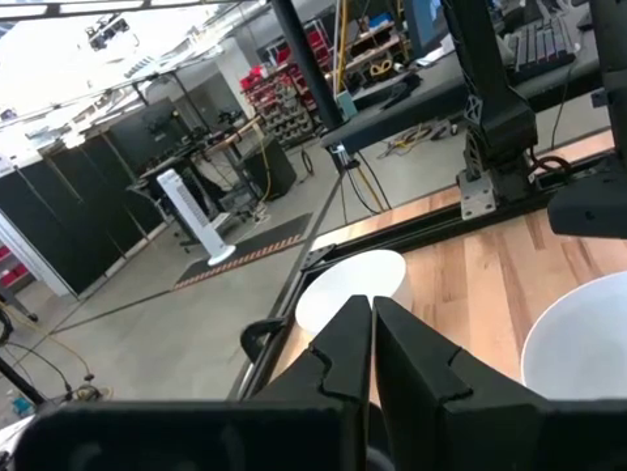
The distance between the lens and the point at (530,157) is 57 cm.
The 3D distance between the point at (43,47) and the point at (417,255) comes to 535 cm.
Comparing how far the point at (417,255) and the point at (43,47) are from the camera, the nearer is the point at (417,255).
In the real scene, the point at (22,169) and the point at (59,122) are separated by 66 cm, point to point.
